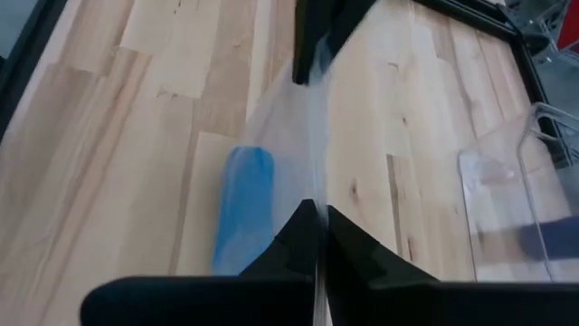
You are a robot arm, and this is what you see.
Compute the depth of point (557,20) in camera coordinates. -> about 96.5 inches
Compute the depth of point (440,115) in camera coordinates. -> about 17.1 inches
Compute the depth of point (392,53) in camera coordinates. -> about 17.4 inches
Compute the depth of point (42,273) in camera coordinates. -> about 8.0 inches
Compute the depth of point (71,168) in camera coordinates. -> about 9.2 inches
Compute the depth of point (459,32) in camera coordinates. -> about 21.4 inches
